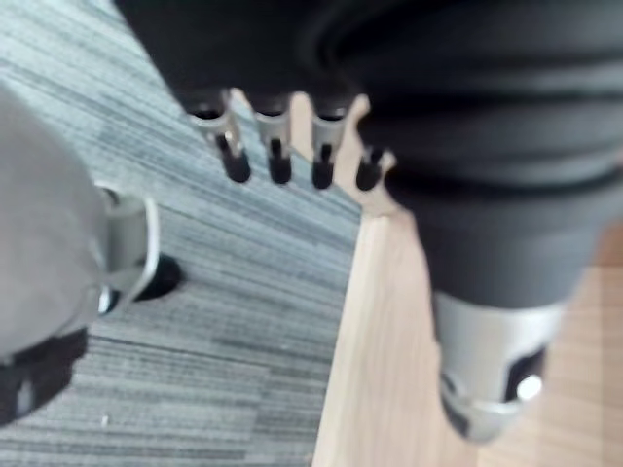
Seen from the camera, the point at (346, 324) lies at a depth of 525 mm.
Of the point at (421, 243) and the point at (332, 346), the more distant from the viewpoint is the point at (332, 346).
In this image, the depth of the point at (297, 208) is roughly 518 mm.
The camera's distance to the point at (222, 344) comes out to 424 mm.
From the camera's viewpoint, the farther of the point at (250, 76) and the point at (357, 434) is the point at (357, 434).
